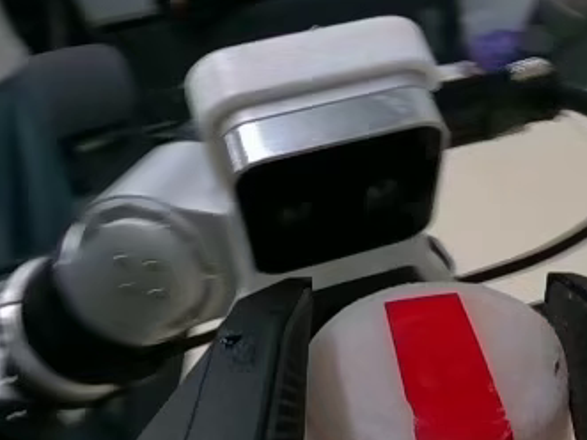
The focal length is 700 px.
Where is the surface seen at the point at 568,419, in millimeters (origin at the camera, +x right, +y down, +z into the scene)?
(34, 25, 84)

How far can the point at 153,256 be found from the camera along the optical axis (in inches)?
9.24

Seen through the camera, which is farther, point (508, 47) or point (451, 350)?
point (508, 47)

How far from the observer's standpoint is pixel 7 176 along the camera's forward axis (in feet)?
2.81

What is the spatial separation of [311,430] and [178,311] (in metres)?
0.16

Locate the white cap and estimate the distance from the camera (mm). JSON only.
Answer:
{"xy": [352, 426], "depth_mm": 84}

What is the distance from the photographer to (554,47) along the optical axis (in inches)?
36.29

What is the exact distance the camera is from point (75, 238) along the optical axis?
24.3cm

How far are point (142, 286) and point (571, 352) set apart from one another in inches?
6.88

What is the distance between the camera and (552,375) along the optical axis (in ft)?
0.27

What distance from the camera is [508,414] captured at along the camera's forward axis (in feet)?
0.26

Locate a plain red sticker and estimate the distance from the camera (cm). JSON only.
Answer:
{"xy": [447, 398], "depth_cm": 8.2}

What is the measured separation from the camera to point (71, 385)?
0.29m

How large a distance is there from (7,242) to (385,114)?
809 mm

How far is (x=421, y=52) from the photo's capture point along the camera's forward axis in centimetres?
13.2

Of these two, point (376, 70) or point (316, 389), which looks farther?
point (376, 70)

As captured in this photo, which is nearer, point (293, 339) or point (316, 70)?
point (293, 339)

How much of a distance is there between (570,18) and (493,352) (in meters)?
0.93

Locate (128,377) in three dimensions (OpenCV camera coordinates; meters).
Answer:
(-0.066, 0.063, 0.286)
